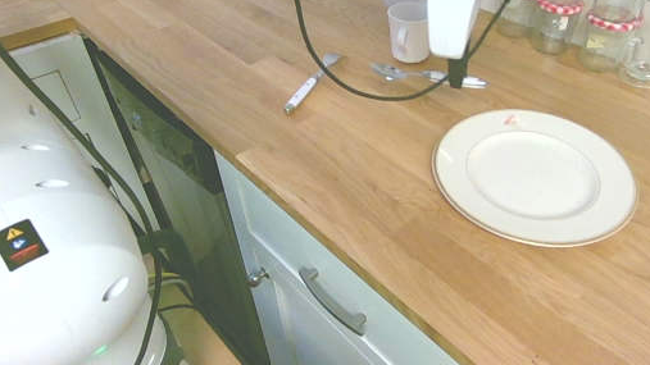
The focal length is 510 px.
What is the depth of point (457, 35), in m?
0.535
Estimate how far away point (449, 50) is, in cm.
54.7
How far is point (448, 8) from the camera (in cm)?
52.3
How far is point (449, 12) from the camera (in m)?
0.524
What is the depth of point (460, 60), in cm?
64.7
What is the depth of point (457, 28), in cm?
53.1
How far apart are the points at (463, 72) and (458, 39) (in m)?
0.127
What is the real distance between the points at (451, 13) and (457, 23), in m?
0.012
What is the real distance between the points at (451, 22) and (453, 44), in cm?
2.4
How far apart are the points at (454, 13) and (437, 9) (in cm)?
1.8
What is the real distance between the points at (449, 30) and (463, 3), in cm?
3.2
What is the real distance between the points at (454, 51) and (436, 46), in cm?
2.0
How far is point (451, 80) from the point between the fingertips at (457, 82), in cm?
1.6
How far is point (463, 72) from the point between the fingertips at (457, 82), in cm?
3.2
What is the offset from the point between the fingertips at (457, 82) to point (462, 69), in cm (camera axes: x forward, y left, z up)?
-3.3, -0.2, 1.3
